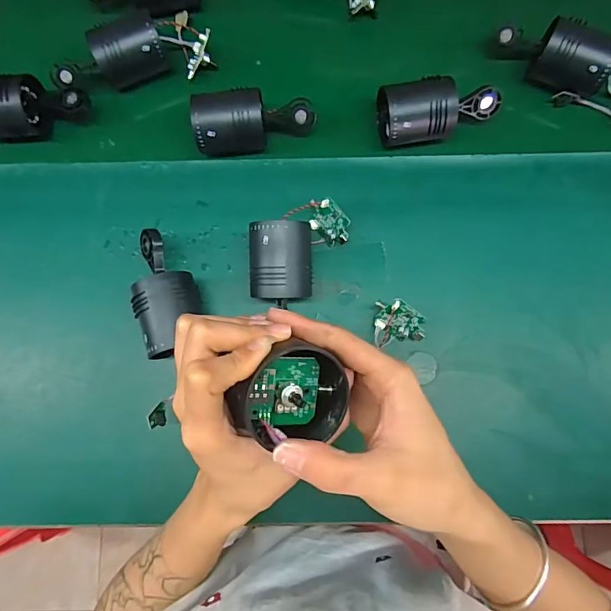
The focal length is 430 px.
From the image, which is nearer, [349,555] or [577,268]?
[349,555]

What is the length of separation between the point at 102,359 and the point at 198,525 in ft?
0.694

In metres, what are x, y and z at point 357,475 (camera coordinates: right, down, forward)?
(0.024, 0.077, 0.196)

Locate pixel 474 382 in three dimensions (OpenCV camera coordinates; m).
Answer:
(0.158, 0.072, 0.404)

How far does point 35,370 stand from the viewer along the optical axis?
0.408 m

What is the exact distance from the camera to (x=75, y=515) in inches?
14.94

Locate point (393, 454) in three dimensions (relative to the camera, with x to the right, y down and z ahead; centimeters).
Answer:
(4.2, 7.1, 20.7)

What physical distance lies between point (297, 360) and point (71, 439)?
0.940 ft

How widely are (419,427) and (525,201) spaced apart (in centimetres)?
32.1

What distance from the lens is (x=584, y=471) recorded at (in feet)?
1.262

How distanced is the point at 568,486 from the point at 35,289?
0.524 meters

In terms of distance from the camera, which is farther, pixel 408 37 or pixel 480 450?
pixel 408 37

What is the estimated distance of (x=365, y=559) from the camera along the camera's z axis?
34.8 cm

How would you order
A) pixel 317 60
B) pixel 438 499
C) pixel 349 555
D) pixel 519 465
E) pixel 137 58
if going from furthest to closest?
1. pixel 317 60
2. pixel 137 58
3. pixel 519 465
4. pixel 349 555
5. pixel 438 499

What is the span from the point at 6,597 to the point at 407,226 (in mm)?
1377

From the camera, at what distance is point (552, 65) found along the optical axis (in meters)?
0.427

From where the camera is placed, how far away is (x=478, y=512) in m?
0.226

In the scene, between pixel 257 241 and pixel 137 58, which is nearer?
pixel 257 241

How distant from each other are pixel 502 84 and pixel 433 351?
11.69 inches

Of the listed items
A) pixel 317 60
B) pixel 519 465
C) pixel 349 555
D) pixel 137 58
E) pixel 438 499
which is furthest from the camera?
pixel 317 60

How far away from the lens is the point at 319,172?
1.434ft

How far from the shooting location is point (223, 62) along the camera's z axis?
460mm

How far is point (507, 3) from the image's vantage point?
18.82 inches
